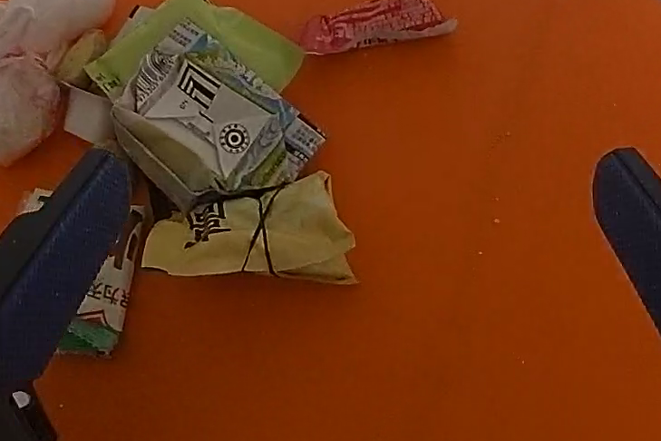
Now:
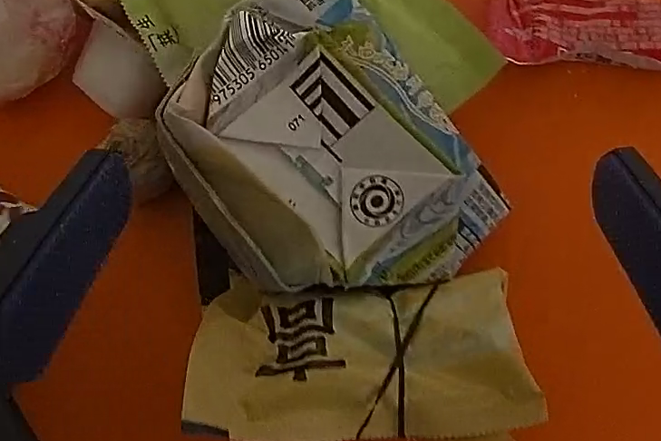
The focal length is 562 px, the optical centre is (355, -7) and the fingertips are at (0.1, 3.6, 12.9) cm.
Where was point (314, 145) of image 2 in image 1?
[195, 115]
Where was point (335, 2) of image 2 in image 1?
[197, 39]
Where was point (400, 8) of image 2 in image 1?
[238, 37]
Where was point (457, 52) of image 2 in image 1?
[277, 54]
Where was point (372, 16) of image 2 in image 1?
[220, 44]
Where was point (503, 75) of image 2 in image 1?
[310, 63]
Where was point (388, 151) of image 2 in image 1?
[237, 111]
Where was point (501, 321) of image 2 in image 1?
[322, 196]
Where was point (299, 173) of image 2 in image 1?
[190, 131]
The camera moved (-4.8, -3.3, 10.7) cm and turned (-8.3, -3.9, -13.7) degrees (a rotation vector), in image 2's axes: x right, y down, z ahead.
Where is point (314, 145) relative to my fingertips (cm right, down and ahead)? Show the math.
In image 1: (195, 115)
Lens distortion: small
Corrected for the turn = (195, 115) rotated by (8.3, 3.9, 13.7) degrees = (224, -4)
Parallax in y = -4 − 145 = -149 px
Pixels from centre = -4 − (-7) = 3 px
Depth = (focal length × move down − pixels from centre × move ahead) ÷ parallax = (562 × (-3.3) − 3 × 10.7) ÷ (-149) = (-1854.6 − 32.1) ÷ (-149) = -1886.7 ÷ (-149) = 12.7 cm
Right of the camera = (x − centre x) × depth ÷ focal length = (314 − 355) × 12.7 ÷ 562 = -0.9 cm
Down from the camera = (y − centre y) × depth ÷ focal length = (145 − (-7)) × 12.7 ÷ 562 = 3.4 cm
From the fingertips = (right, down, depth) − fingertips = (-0.9, 3.4, 12.7) − (0.1, 3.6, 12.9) = (-1.0, -0.2, -0.2) cm
Between the fingers? yes
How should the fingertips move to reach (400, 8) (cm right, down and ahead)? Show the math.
In image 1: (238, 37)
Lens distortion: small
Corrected for the turn = (238, 37) rotated by (8.3, 3.9, 13.7) degrees = (280, -68)
Parallax in x = 280 − 400 = -120 px
Pixels from centre = 280 − 355 = -75 px
Depth = (focal length × move right − pixels from centre × move ahead) ÷ parallax = (562 × (-4.8) − (-75) × 10.7) ÷ (-120) = (-2697.6 − (-802.5)) ÷ (-120) = -1895.1 ÷ (-120) = 15.8 cm
Right of the camera = (x − centre x) × depth ÷ focal length = (400 − 355) × 15.8 ÷ 562 = 1.3 cm
Down from the camera = (y − centre y) × depth ÷ focal length = (8 − (-7)) × 15.8 ÷ 562 = 0.4 cm
From the fingertips = (right, down, depth) − fingertips = (1.3, 0.4, 15.8) − (0.1, 3.6, 12.9) = (1.2, -3.2, 2.9) cm
Between the fingers? no
